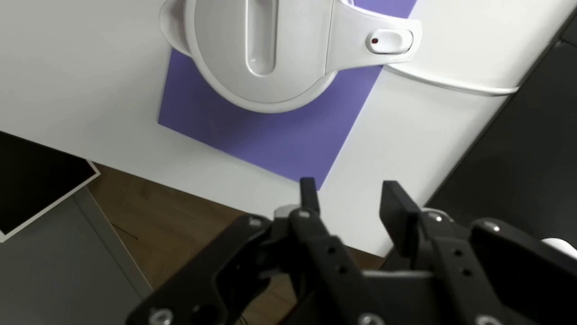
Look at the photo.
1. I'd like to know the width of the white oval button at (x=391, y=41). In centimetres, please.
~1.7 cm
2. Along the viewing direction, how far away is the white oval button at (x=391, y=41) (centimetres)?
~24.2 cm
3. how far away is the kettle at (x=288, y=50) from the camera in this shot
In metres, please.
~0.242 m
